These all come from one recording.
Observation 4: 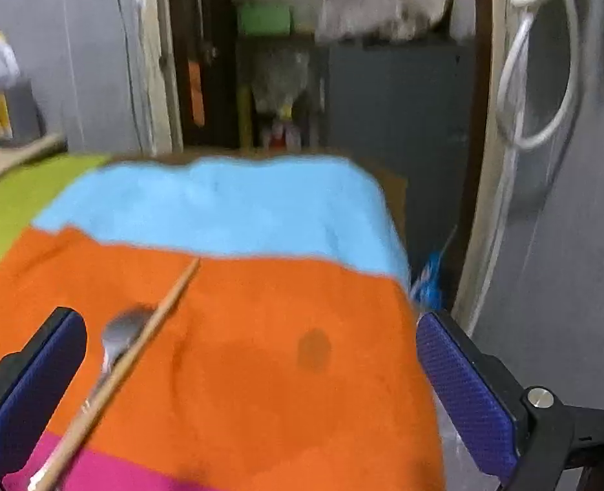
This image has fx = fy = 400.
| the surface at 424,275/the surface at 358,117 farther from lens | the surface at 424,275 |
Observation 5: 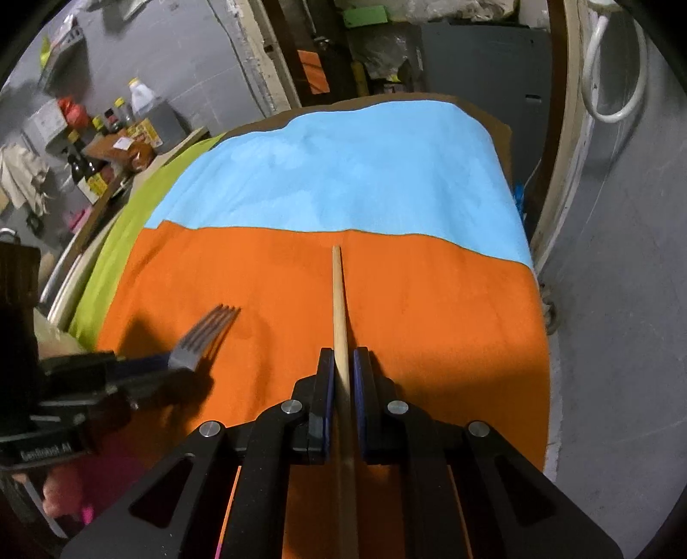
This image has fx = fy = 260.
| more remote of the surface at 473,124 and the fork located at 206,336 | the surface at 473,124 |
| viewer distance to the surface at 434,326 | 112 millimeters |
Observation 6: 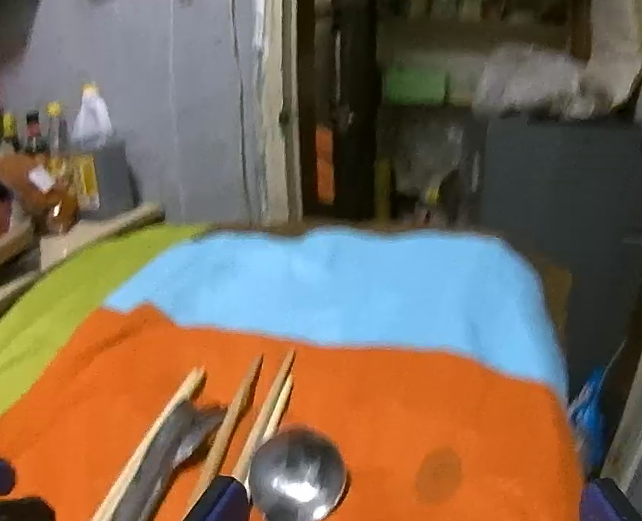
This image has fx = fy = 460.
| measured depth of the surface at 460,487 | 173 millimeters |
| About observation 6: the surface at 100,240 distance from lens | 677 millimeters |
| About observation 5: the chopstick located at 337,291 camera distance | 132 millimeters |
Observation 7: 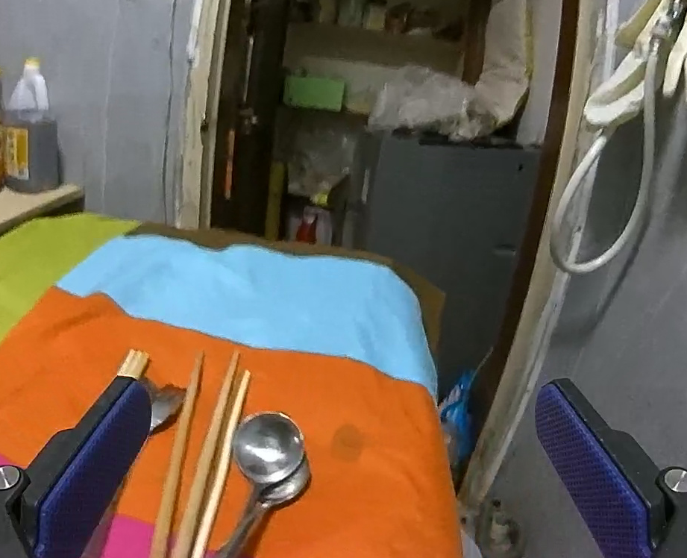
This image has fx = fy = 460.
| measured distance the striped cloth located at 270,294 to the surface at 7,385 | 261 millimeters |
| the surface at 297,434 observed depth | 270 millimeters |
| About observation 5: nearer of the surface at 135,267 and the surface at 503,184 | the surface at 503,184 |
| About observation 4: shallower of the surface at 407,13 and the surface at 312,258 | the surface at 312,258 |
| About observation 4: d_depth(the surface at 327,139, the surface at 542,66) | 510 millimeters |
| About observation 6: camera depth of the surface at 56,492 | 190 millimeters |
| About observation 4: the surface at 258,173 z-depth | 441 millimeters |
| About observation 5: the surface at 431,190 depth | 149 millimeters |
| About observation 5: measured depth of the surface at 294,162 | 210 millimeters |
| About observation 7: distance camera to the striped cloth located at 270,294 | 447 millimeters |
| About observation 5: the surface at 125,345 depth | 162 millimeters |
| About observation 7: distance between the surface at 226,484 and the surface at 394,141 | 1007 millimeters |
